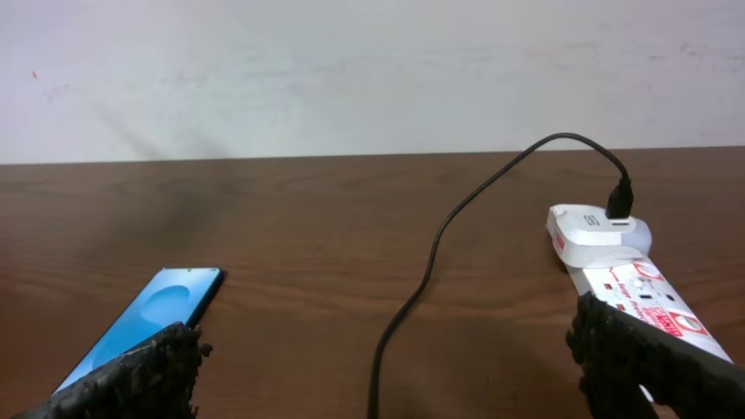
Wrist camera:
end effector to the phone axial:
21.2 cm.
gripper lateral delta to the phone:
Left 18.3 cm.
